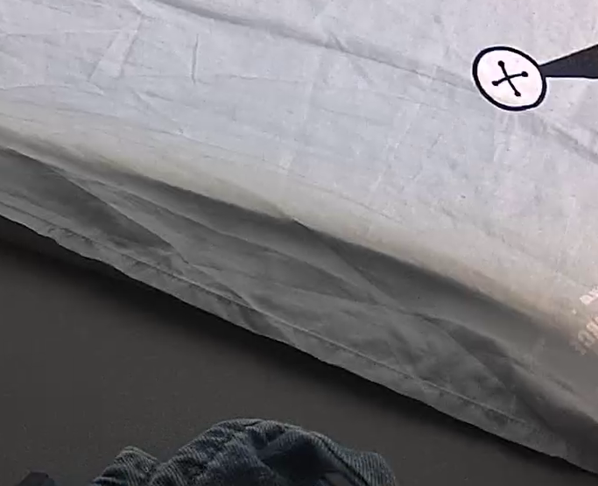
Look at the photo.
Q1. Compute the depth of the white wrinkled sheet located at (274, 30) in camera coordinates. [mm]
A1. About 253 millimetres

Q2. Work out how far the flat grey bench located at (29, 327) is from the camera's viewpoint. [mm]
A2. About 291 millimetres

Q3. Is the gap between the camera and pixel (525, 321) smaller than 200 millimetres? Write 1 for yes and 0 for no.
A3. 0

Q4. So how far is the white wrinkled sheet located at (274, 30) from the flat grey bench located at (29, 327), in mm?
A4. About 178 millimetres

